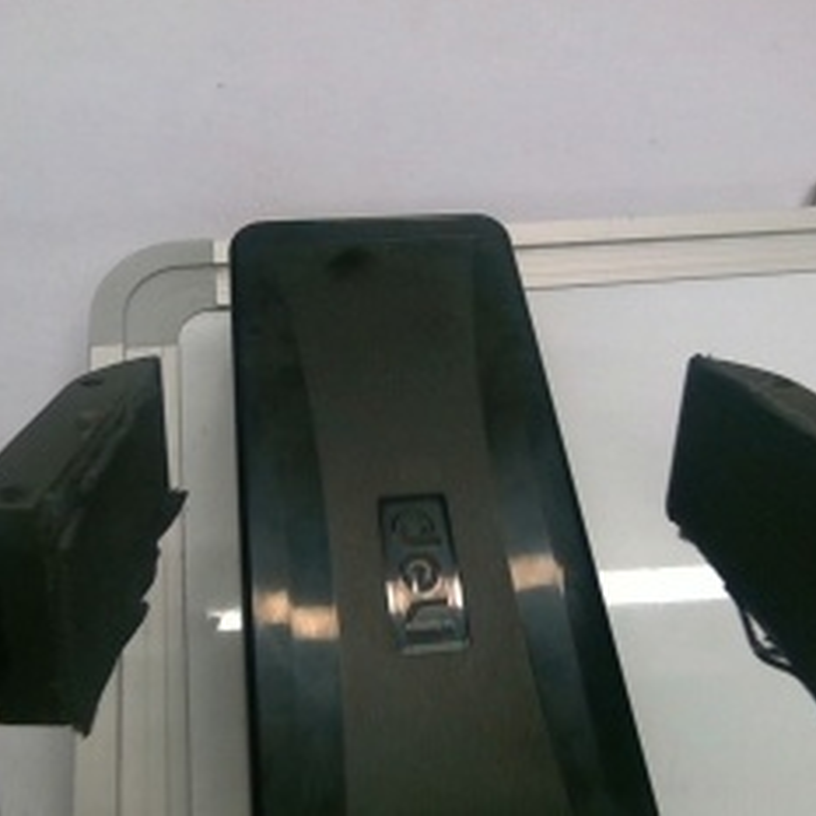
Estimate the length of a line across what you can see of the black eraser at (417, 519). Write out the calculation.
True size ~ 4.7 cm
Edges: (243, 526), (576, 513)
Size in the image = sqrt((576 - 243)**2 + (526 - 513)**2) = 333 px
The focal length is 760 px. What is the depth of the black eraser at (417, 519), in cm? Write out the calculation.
Depth = focal length * true size / size in the image = 760 * 4.7 / 333 = 10.7 cm
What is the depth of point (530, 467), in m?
0.112
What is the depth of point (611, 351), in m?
0.158
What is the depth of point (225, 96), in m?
0.204
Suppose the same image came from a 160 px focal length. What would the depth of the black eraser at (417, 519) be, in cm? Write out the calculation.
Depth = focal length * true size / size in the image = 160 * 4.7 / 333 = 2.3 cm
